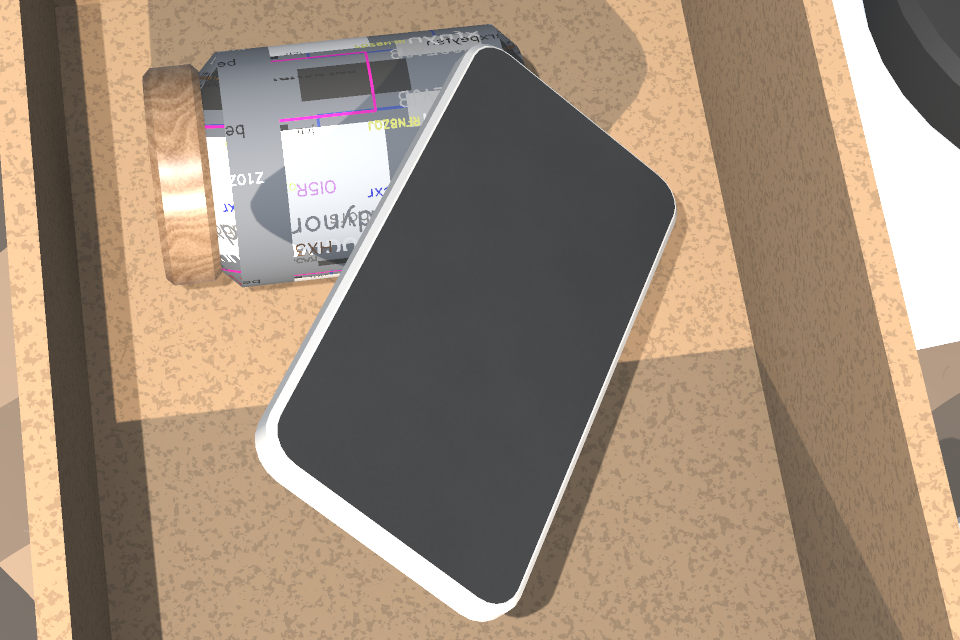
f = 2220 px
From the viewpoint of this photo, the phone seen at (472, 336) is 525 millimetres away.
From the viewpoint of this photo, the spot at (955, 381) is 629 millimetres away.
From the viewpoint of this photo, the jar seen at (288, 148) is 572 millimetres away.
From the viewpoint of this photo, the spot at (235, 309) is 621 millimetres away.
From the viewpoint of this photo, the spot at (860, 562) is 542 millimetres away.
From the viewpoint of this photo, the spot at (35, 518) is 474 millimetres away.
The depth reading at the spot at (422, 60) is 584 millimetres.
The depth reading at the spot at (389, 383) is 505 millimetres.
